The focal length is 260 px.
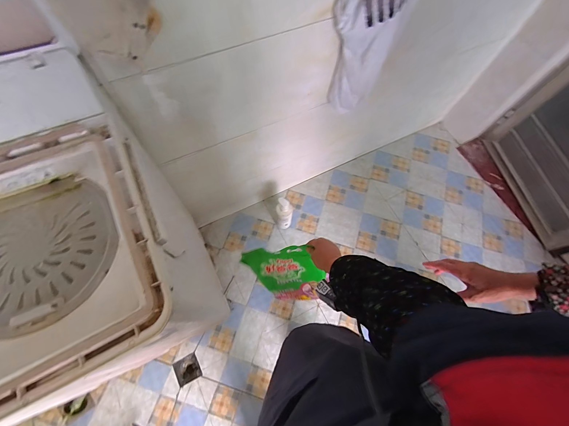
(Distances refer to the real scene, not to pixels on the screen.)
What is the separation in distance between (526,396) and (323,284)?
0.413 metres

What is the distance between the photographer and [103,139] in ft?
1.438

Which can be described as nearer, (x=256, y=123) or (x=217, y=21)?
(x=217, y=21)

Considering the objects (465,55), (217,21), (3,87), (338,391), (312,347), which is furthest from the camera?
(465,55)

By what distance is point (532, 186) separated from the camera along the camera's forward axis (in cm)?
131.6

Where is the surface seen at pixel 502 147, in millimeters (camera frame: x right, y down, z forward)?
(1193, -359, 1431)

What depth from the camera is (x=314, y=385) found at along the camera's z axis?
1.233ft

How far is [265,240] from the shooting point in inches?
52.01

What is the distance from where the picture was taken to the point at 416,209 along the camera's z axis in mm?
1396

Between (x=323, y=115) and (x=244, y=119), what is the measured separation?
32.1cm

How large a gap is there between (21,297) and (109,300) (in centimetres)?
13.4

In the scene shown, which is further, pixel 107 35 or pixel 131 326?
pixel 107 35

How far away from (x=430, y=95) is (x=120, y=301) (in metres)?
1.610

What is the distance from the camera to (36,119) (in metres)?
0.432

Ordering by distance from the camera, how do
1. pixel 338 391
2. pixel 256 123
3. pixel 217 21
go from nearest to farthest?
pixel 338 391
pixel 217 21
pixel 256 123

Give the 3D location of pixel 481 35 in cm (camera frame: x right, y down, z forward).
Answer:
(87.9, -79.0, 116.6)

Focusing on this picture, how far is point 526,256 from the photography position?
127.4 cm

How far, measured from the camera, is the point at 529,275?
425 millimetres

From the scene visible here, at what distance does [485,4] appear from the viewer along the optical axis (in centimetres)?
102.2

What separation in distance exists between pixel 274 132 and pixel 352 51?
0.451 m

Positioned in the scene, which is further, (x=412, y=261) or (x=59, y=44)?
(x=412, y=261)

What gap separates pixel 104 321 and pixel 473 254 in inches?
59.72

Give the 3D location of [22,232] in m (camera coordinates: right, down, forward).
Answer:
(-0.420, 0.031, 0.420)
